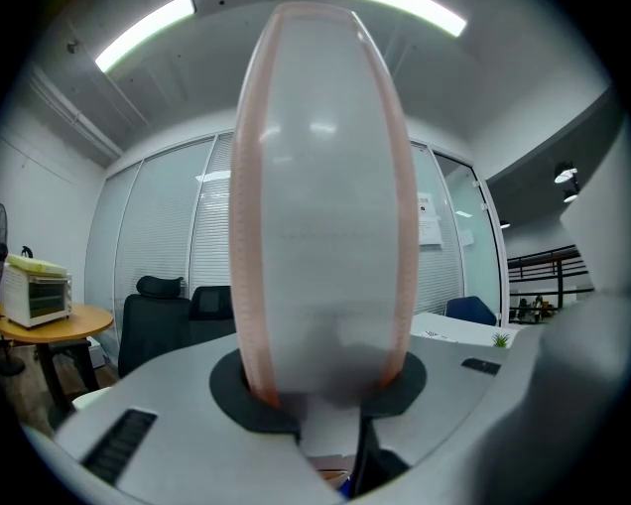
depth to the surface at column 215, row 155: 100 cm
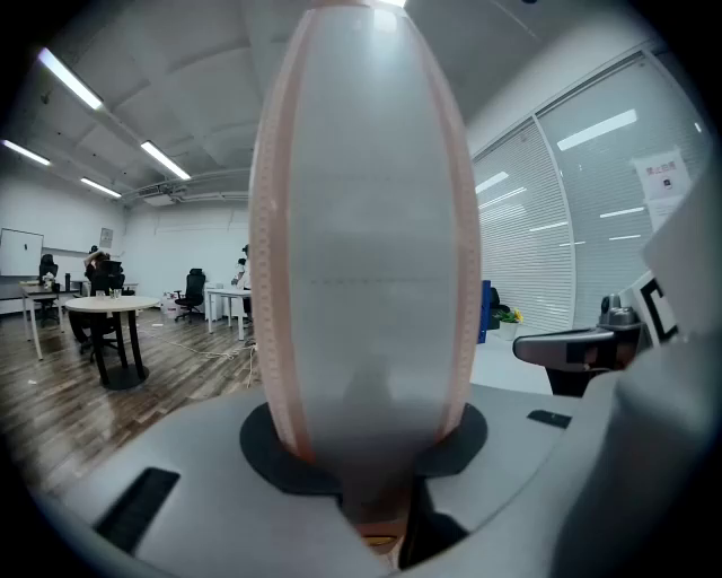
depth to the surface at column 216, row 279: 300 cm
